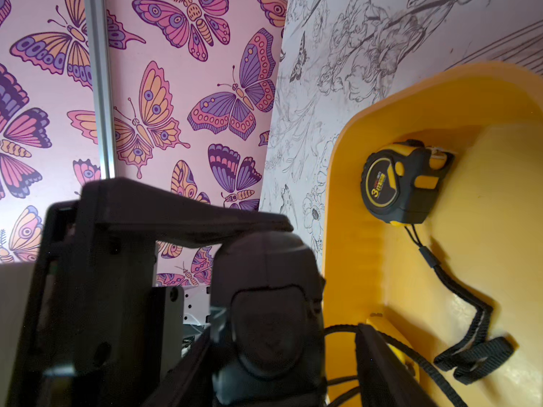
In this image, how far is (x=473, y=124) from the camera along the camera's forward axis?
0.510 ft

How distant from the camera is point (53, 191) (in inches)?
25.79

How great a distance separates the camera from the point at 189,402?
0.064m

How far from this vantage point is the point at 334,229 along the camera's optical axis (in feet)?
0.742

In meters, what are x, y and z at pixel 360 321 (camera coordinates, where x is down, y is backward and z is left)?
(0.107, -0.233, -0.087)

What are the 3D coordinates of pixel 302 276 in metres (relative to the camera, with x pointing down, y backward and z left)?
(0.022, -0.078, -0.010)

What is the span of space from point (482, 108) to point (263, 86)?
60.9cm

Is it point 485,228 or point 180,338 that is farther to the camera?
point 485,228

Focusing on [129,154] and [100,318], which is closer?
[100,318]

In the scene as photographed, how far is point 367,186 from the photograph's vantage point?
0.213m

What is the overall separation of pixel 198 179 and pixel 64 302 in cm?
67.5

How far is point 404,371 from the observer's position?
0.220 ft

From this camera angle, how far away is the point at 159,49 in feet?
1.930

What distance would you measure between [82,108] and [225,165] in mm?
347

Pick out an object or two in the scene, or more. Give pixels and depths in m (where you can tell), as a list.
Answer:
- yellow-and-black tape measure (398, 183): 0.181 m
- black tape measure (271, 319)

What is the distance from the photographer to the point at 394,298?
22.3 cm

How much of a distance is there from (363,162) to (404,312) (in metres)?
0.131

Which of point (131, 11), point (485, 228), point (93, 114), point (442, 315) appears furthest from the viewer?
point (93, 114)
